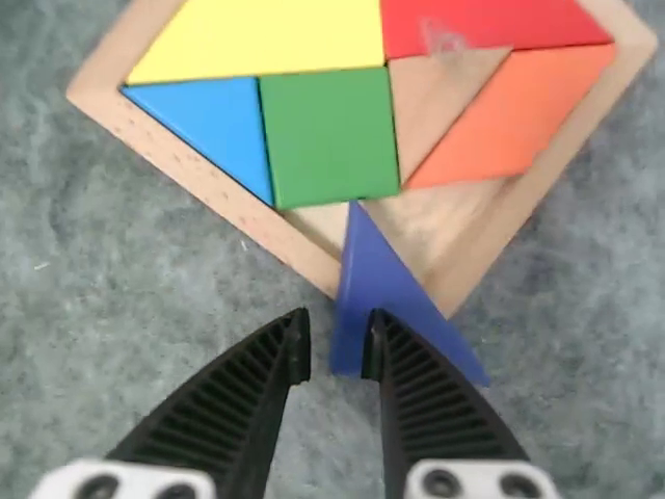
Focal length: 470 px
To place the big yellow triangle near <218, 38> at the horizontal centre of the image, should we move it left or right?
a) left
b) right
b
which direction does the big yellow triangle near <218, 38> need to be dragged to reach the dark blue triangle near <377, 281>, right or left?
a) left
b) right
b
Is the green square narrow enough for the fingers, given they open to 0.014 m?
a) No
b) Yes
a
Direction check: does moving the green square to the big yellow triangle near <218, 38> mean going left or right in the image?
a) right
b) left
b
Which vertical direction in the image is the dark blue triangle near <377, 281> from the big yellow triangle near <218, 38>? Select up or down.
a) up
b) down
b
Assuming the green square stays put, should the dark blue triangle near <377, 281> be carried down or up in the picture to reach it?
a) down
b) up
b
